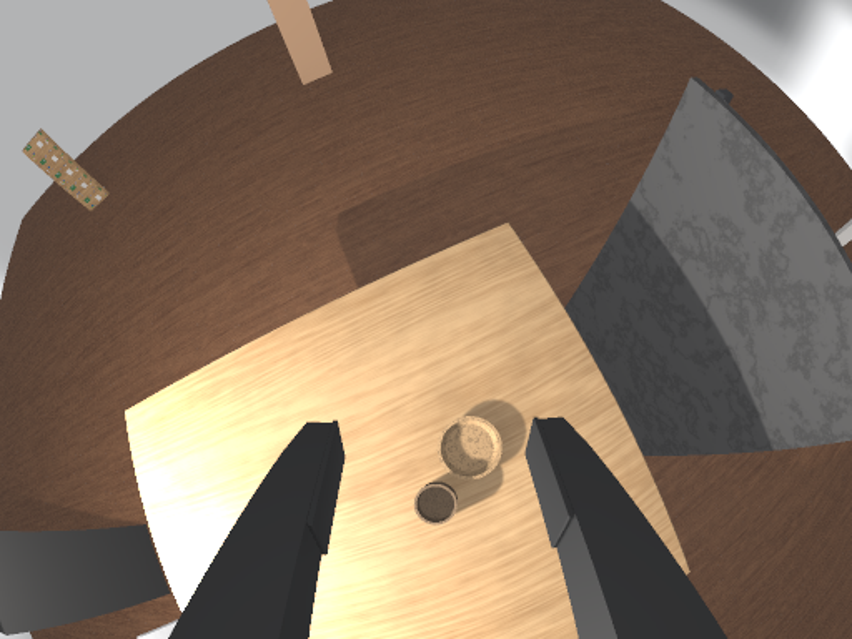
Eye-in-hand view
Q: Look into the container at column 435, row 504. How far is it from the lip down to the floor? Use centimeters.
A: 2.1 cm
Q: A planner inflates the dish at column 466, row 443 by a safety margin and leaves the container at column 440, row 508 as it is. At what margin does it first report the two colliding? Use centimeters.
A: 1.3 cm
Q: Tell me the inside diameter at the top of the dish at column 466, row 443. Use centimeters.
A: 6.6 cm
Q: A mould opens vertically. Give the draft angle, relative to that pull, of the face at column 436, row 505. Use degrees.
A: 90°
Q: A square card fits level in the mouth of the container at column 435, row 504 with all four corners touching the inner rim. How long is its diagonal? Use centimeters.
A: 4.2 cm
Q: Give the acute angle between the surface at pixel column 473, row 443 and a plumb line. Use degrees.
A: 90°
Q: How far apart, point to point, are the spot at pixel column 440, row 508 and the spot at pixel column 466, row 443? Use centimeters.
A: 8.3 cm
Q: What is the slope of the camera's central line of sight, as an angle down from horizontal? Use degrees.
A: 69°
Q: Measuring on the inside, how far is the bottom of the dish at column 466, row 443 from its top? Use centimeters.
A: 1.2 cm
